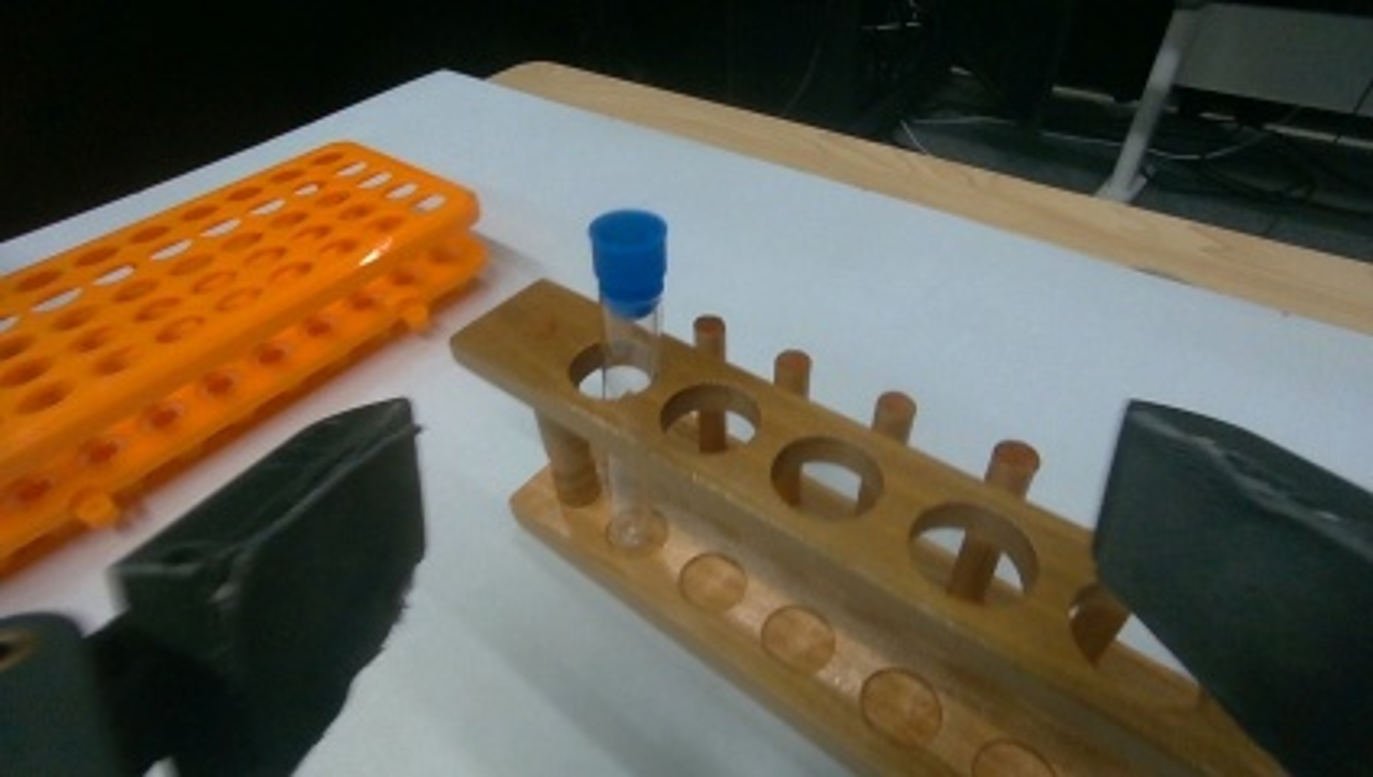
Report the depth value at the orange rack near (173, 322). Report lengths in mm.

266 millimeters

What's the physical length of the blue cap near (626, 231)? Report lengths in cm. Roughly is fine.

2 centimeters

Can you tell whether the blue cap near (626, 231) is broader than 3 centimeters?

No

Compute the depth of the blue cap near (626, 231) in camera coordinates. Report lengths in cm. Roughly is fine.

15 centimeters

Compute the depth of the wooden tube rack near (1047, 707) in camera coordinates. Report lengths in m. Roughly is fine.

0.12 meters

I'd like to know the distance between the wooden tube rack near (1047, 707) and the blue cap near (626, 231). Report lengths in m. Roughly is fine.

0.12 meters

